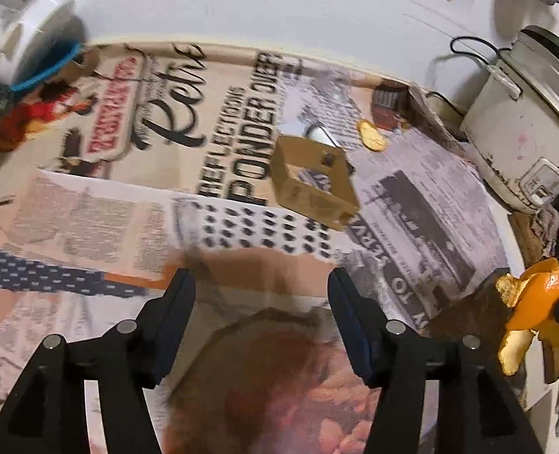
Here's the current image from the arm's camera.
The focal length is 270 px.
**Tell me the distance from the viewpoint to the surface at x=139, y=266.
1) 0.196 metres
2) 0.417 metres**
1) 0.196 metres

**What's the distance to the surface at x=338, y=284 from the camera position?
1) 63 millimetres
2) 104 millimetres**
2) 104 millimetres

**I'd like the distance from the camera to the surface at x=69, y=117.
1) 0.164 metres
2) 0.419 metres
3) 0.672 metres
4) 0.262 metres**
4) 0.262 metres

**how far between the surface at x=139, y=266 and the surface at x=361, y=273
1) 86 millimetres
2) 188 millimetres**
2) 188 millimetres

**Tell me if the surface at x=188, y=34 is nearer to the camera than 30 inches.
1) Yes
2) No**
1) Yes

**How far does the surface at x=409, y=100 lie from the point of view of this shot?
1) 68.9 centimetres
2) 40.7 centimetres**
2) 40.7 centimetres

